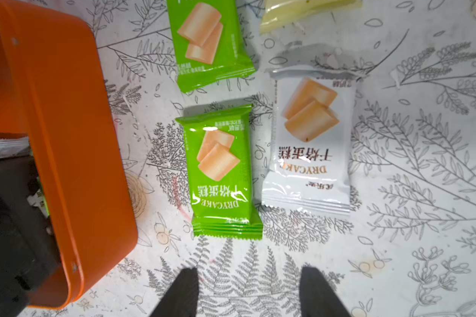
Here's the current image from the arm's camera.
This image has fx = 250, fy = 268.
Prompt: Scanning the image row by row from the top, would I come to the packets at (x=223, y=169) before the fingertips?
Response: Yes.

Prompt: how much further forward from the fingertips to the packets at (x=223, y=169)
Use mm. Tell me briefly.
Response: Around 74 mm to go.

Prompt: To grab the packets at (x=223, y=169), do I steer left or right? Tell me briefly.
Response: left

